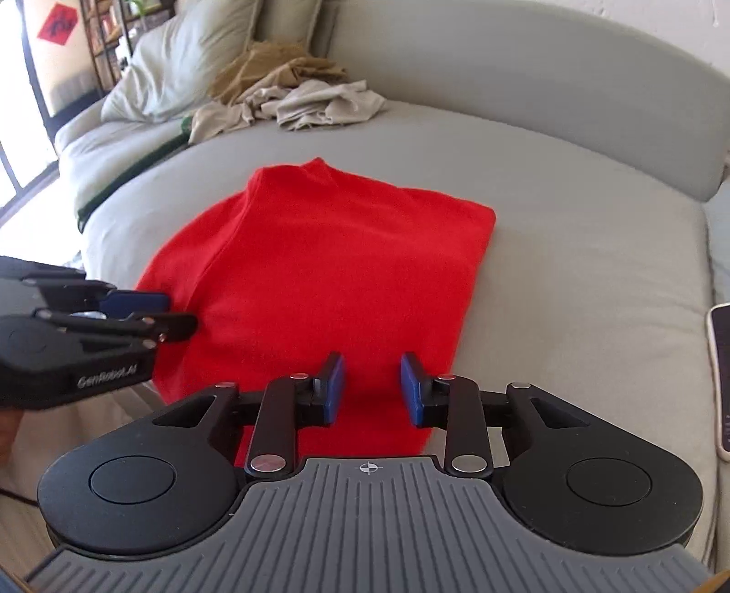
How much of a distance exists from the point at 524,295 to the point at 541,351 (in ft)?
0.165

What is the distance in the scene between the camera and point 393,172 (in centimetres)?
36.7

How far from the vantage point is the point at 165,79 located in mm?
743

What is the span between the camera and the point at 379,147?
41.4cm

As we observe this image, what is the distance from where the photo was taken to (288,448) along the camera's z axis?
0.063 m

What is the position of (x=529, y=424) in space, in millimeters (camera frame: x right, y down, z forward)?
(36, 31, 69)

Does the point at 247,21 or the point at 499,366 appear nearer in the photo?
the point at 499,366

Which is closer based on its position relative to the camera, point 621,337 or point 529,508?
point 529,508

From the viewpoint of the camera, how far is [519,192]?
0.326m

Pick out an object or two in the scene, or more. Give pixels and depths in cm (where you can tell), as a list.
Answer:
- phone (721,379)
- grey pillow (183,59): 69.0 cm
- red garment (329,256): 17.3 cm

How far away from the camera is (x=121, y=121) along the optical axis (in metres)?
0.880

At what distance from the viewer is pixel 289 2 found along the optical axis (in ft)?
1.956

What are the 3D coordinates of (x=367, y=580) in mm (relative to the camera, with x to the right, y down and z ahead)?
(-1, 38, 33)

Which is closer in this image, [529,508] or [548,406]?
[529,508]

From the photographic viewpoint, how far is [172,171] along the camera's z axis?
0.433 m

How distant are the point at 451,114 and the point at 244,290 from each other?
0.467 metres

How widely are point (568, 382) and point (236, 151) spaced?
1.647 feet

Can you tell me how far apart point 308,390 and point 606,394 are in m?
0.183
